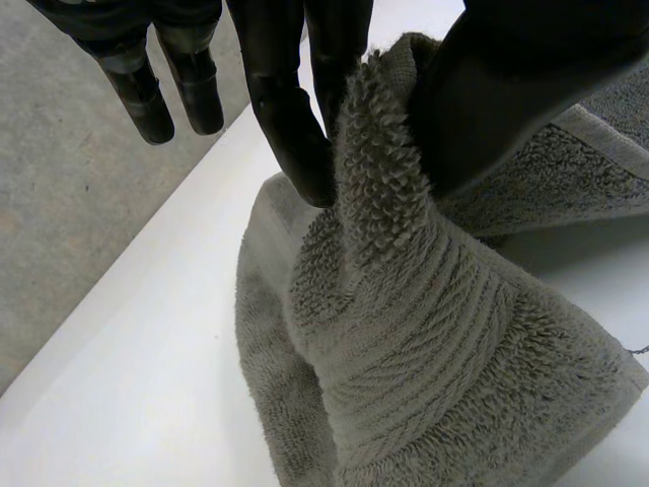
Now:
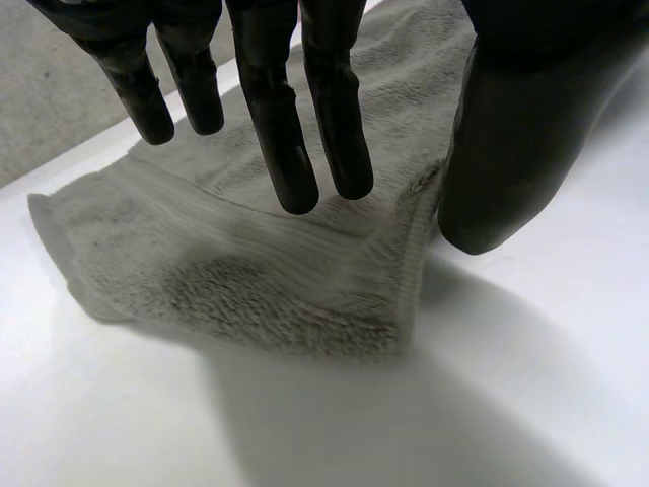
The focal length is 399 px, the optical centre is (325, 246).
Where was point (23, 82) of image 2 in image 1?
[70, 202]
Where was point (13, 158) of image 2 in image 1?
[81, 273]
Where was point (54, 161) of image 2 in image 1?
[117, 265]
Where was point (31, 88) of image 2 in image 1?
[78, 205]
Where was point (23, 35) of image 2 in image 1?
[58, 160]
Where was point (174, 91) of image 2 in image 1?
[201, 160]
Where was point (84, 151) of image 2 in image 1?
[143, 248]
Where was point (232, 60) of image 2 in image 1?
[244, 111]
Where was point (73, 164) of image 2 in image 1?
[140, 266]
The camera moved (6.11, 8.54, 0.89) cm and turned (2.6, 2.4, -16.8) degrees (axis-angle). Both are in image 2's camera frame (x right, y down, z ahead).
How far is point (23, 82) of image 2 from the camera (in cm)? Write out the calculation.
In image 1: (70, 202)
Lens distortion: small
With the camera's turn undone = (70, 202) rotated by (-2.6, -2.4, 16.8) degrees = (70, 144)
Disparity in y = 144 - 82 = 62 px
Pixels from centre = 144 - 246 = -102 px
Depth = (focal length × move down - pixels from centre × move ahead) / disparity = (399 × 8.54 - (-102) × 0.89) / 62 = (3407.46 - (-90.78)) / 62 = 3498.24 / 62 = 56.4 cm
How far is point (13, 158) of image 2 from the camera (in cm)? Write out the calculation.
In image 1: (81, 273)
Lens distortion: small
With the camera's turn undone = (81, 273) rotated by (-2.6, -2.4, 16.8) degrees = (58, 216)
Disparity in y = 216 - 158 = 58 px
Pixels from centre = 216 - 246 = -30 px
Depth = (focal length × move down - pixels from centre × move ahead) / disparity = (399 × 8.54 - (-30) × 0.89) / 58 = (3407.46 - (-26.7)) / 58 = 3434.16 / 58 = 59.2 cm
